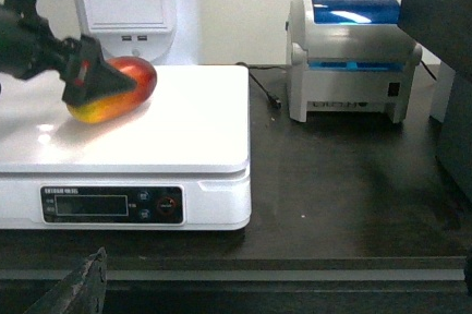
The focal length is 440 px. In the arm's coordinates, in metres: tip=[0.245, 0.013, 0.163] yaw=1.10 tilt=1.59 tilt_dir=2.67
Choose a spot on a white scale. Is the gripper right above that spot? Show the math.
White scale: at (8, 162)
Spot straight below the gripper: below the picture
Offset right in the picture: about -0.220 m
Offset up in the picture: about 0.267 m
Picture right, in the arm's axes = (cos(yaw), sin(yaw)) = (cos(1.10), sin(1.10)) = (0.454, 0.891)
Picture up, in the arm's axes = (-sin(yaw), cos(yaw)) = (-0.891, 0.454)
Move = offset right * picture right + offset up * picture up = -0.220 * (0.454, 0.891) + 0.267 * (-0.891, 0.454) = (-0.338, -0.075) m
Goal = tip + move = (0.245, 0.013) + (-0.338, -0.075) = (-0.093, -0.062) m
Length of the move = sqrt((-0.338)^2 + (-0.075)^2) = 0.346 m
Lined up (within 0.02 m)? 0.346 >= 0.02, so no
